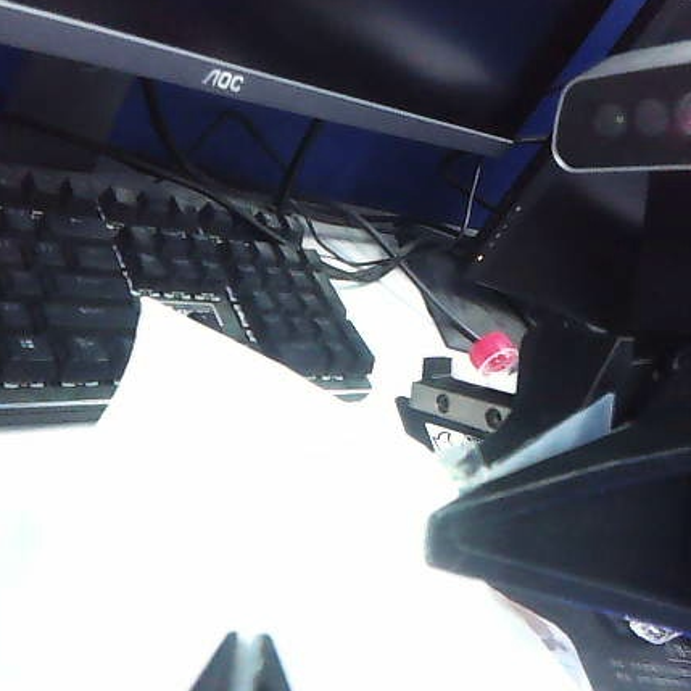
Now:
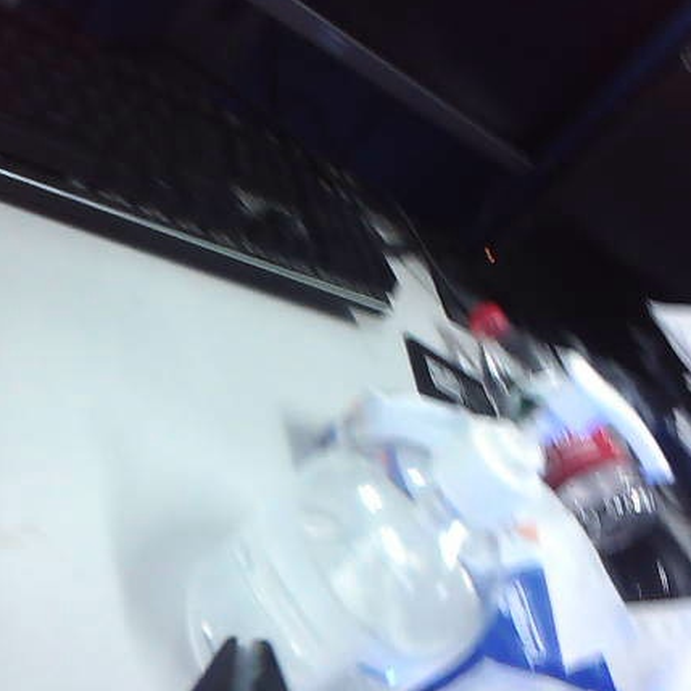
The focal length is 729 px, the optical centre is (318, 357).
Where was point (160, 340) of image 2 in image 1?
[61, 582]
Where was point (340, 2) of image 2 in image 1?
[226, 32]
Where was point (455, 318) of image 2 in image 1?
[452, 343]
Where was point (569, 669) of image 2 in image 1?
out of view
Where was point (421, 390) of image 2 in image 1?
hidden
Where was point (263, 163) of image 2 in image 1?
[175, 247]
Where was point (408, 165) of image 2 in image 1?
[366, 161]
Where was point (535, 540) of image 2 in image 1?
out of view
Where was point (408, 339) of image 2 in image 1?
[400, 400]
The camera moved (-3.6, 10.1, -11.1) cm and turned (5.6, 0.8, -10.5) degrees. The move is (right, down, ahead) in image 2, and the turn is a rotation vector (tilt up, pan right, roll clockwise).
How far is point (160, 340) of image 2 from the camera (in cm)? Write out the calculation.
In image 1: (61, 582)
Lens distortion: small
With the camera's turn undone = (61, 582) rotated by (-5.6, -0.8, 10.5) degrees = (-4, 609)
Shift in y = 609 − 340 = 269 px
Pixels from centre = 609 − 357 = 252 px
Depth = (focal length × move down − pixels from centre × move ahead) ÷ shift = (729 × 10.1 − 252 × (-11.1)) ÷ 269 = (7362.9 − (-2797.2)) ÷ 269 = 10160.1 ÷ 269 = 37.8 cm
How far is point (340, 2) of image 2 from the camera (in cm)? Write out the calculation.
In image 1: (226, 32)
Lens distortion: small
With the camera's turn undone = (226, 32) rotated by (-5.6, -0.8, 10.5) degrees = (272, 102)
Shift in y = 102 − 2 = 100 px
Pixels from centre = 102 − 357 = -255 px
Depth = (focal length × move down − pixels from centre × move ahead) ÷ shift = (729 × 10.1 − (-255) × (-11.1)) ÷ 100 = (7362.9 − 2830.5) ÷ 100 = 4532.4 ÷ 100 = 45.3 cm
